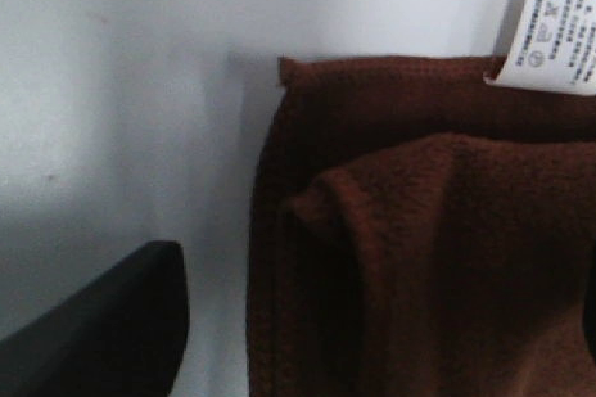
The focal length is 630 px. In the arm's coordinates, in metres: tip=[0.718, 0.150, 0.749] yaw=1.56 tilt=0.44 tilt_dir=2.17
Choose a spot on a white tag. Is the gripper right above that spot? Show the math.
White tag: pixel (556, 30)
Going straight down, the gripper lands at: (386, 283)
Error right in the image ≈ 0.057 m
Error up in the image ≈ 0.050 m
Image right, in the arm's axes = (cos(yaw), sin(yaw)) = (cos(1.56), sin(1.56)) = (0.011, 1.000)
Image up, in the arm's axes = (-sin(yaw), cos(yaw)) = (-1.000, 0.011)
Move = error right × image right + error up × image up = 0.057 × (0.011, 1.000) + 0.050 × (-1.000, 0.011) = (-0.049, 0.058) m
New position = tip + move = (0.718, 0.150) + (-0.049, 0.058) = (0.669, 0.208) m
Distance to move = √((-0.049)² + 0.058²) = 0.076 m
Lined up (within 0.02 m)? 0.076 ≥ 0.02, so no
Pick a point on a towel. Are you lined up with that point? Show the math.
Towel: pixel (518, 262)
Going straight down, the gripper lands at: (386, 283)
Error right in the image ≈ 0.027 m
Error up in the image ≈ 0.002 m
Image right, in the arm's axes = (cos(yaw), sin(yaw)) = (cos(1.56), sin(1.56)) = (0.011, 1.000)
Image up, in the arm's axes = (-sin(yaw), cos(yaw)) = (-1.000, 0.011)
Move = error right × image right + error up × image up = 0.027 × (0.011, 1.000) + 0.002 × (-1.000, 0.011) = (-0.002, 0.027) m
New position = tip + move = (0.718, 0.150) + (-0.002, 0.027) = (0.716, 0.177) m
Distance to move = √((-0.002)² + 0.027²) = 0.027 m
Lined up (within 0.02 m)? 0.027 ≥ 0.02, so no
